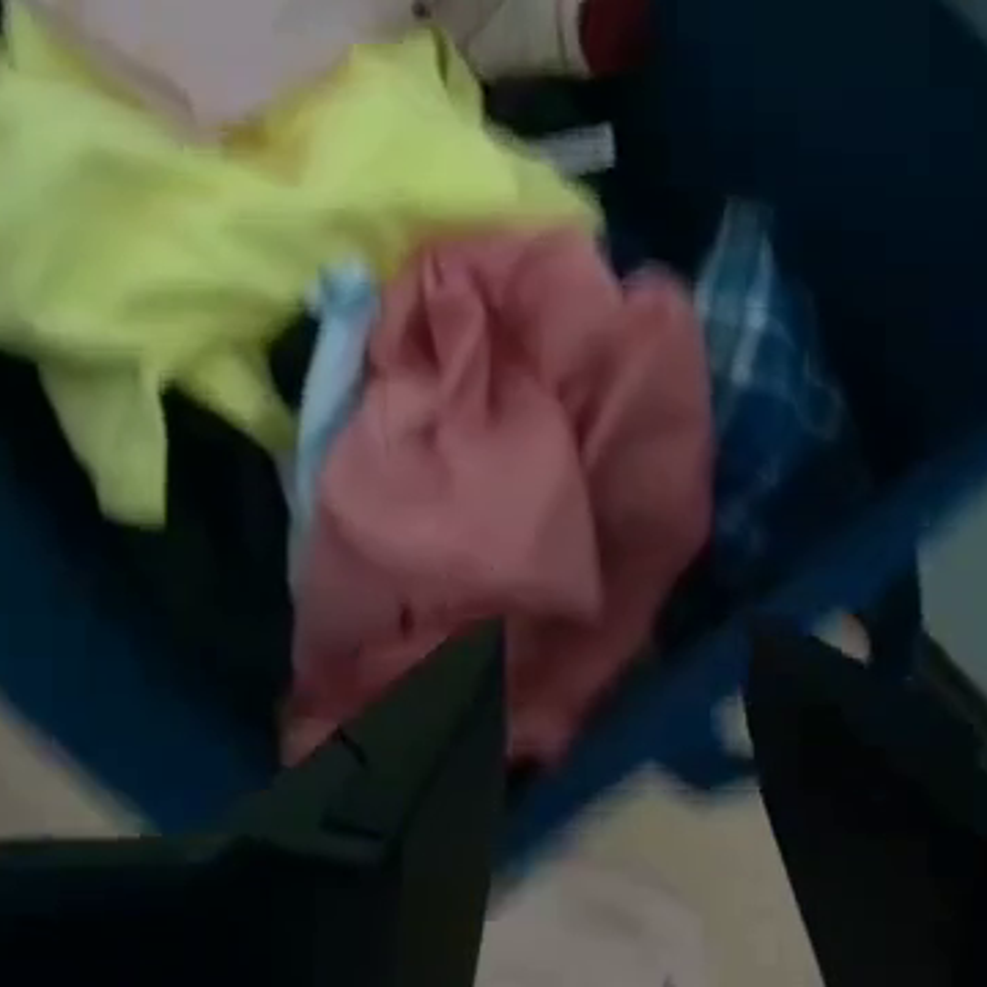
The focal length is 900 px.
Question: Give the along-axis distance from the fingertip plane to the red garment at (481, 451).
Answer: About 13.4 centimetres

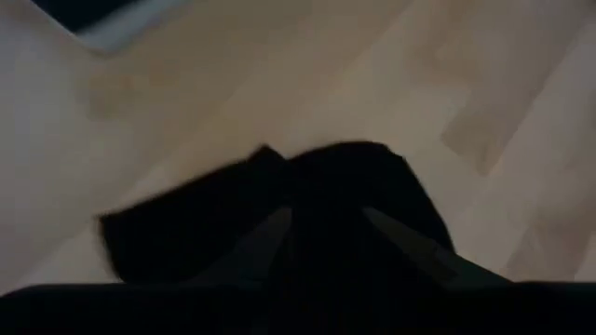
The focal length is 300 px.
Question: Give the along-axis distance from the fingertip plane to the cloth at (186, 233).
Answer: About 5.8 centimetres

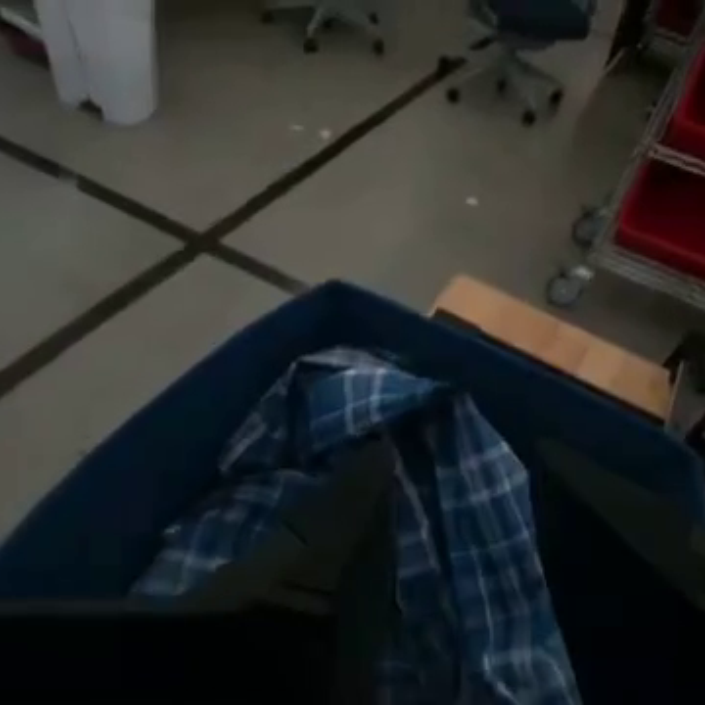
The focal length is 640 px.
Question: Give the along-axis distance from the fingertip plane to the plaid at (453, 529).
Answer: About 18.6 centimetres

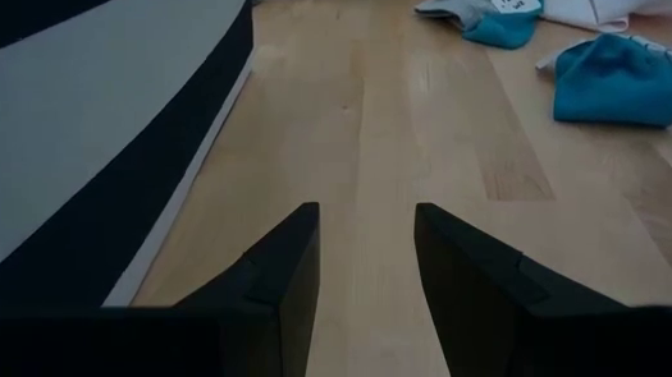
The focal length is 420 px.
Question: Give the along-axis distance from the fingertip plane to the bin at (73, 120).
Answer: About 6.1 centimetres

